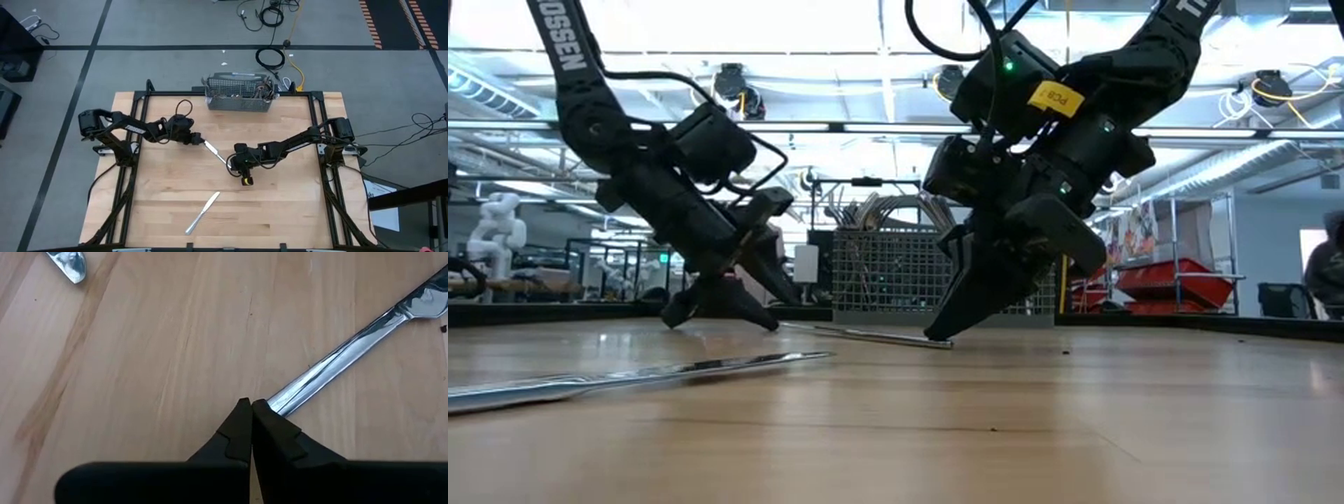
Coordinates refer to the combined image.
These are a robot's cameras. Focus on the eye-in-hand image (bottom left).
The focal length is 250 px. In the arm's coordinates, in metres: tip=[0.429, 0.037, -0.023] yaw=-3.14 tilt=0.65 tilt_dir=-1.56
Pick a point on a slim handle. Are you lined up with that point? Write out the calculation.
Slim handle: at (338, 361)
Where the gripper would land, going straight down: (250, 411)
Offset right in the image: about 0.042 m
Offset up in the image: about 0.023 m
Image right, in the arm's axes = (cos(yaw), sin(yaw)) = (cos(-3.14), sin(-3.14)) = (-1.000, -0.002)
Image up, in the arm's axes = (-sin(yaw), cos(yaw)) = (0.002, -1.000)
Move = offset right * image right + offset up * image up = 0.042 * (-1.000, -0.002) + 0.023 * (0.002, -1.000) = (-0.042, -0.023) m
Target = tip + move = (0.429, 0.037) + (-0.042, -0.023) = (0.387, 0.014) m
Length of the move = sqrt((-0.042)^2 + (-0.023)^2) = 0.048 m
Lined up (within 0.02 m)? 0.048 >= 0.02, so no
